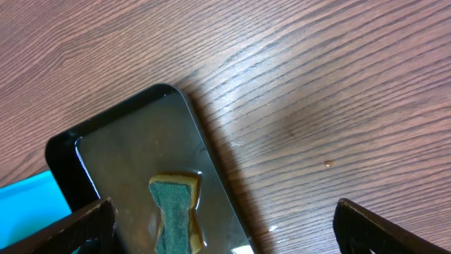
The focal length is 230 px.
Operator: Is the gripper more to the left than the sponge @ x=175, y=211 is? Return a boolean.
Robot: False
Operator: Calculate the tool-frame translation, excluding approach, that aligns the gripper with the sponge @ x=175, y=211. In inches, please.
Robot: left 2.1; down 4.7
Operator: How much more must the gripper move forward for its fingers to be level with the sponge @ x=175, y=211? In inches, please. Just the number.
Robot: 4.7
